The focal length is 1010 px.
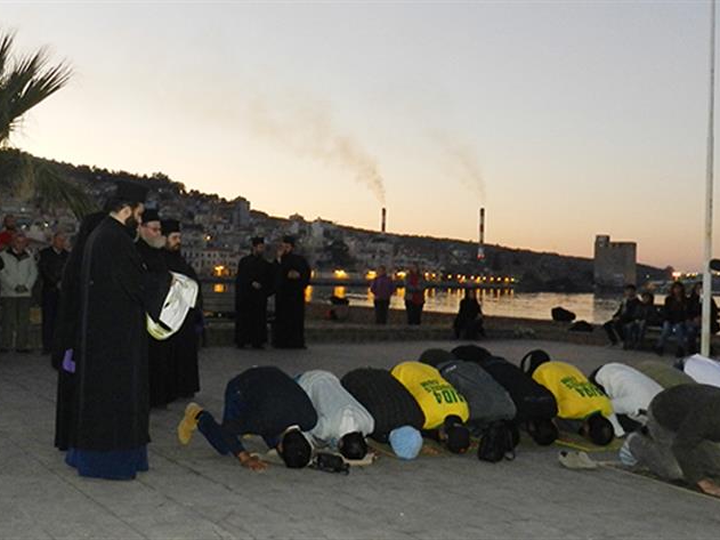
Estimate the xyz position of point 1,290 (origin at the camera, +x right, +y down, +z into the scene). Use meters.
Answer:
(-4.79, 0.28, 13.35)

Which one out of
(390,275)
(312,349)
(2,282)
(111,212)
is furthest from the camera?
(390,275)

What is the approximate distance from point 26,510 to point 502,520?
2450 mm

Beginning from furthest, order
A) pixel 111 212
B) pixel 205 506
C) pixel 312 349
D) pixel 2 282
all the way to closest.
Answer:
pixel 312 349, pixel 2 282, pixel 111 212, pixel 205 506

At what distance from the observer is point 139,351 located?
6.23 meters

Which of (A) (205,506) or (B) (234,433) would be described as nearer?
(A) (205,506)

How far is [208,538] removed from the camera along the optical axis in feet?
15.4

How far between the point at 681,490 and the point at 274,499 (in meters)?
2.55

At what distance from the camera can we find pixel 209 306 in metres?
20.7

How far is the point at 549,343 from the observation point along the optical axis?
19.7m

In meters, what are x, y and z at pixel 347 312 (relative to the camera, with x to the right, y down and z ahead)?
(-0.33, 1.08, 25.88)

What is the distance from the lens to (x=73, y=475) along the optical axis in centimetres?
602

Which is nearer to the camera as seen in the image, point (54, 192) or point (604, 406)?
point (604, 406)

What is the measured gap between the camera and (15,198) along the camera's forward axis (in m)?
14.9

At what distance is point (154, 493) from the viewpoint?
563 cm

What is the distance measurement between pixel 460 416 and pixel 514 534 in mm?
2223

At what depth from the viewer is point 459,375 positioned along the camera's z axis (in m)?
7.53

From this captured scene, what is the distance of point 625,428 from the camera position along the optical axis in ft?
26.4

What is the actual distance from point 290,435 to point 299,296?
951 centimetres

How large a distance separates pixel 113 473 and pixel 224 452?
0.87m

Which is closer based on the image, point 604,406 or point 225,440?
point 225,440

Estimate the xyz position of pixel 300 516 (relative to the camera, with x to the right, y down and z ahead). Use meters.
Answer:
(-0.31, 1.27, 5.21)

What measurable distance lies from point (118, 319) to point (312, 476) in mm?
1543
